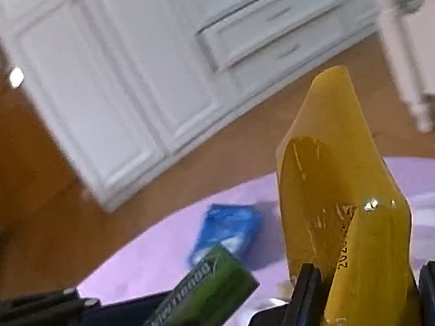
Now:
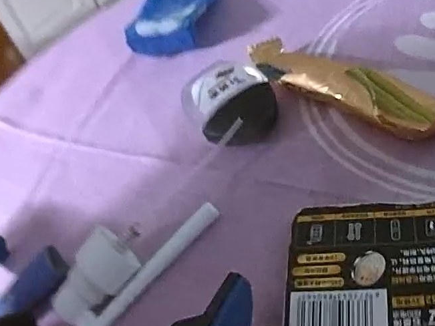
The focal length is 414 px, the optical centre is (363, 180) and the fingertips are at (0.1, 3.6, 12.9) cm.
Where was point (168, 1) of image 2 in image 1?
[220, 227]
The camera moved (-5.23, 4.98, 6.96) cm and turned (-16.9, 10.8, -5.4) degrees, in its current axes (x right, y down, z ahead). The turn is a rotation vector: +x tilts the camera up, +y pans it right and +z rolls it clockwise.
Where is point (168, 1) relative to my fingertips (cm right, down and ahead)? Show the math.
Match in image 1: (220, 227)
Lens distortion: too large to triangulate
Depth by eye ≈ 23.3 cm
Right of the camera ≈ -12.9 cm
Down from the camera ≈ -11.8 cm
From the fingertips = (right, down, depth) - fingertips = (-12.9, -11.8, 23.3) - (0.1, 3.6, 12.9) = (-13.0, -15.4, 10.4) cm
Would the fingertips close on that exact spot? no
